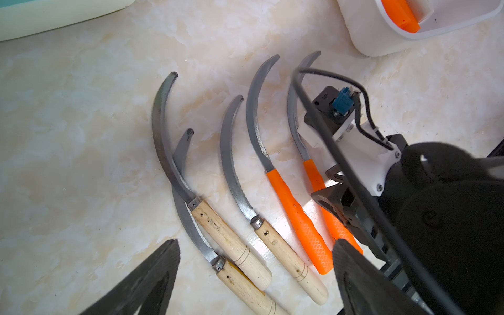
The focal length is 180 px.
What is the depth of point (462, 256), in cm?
6.3
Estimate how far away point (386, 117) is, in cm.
29.5
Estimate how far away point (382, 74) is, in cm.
30.1
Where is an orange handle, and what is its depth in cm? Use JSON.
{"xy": [319, 253], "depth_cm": 23.2}
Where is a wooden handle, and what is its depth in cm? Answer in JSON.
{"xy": [231, 244], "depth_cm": 20.9}
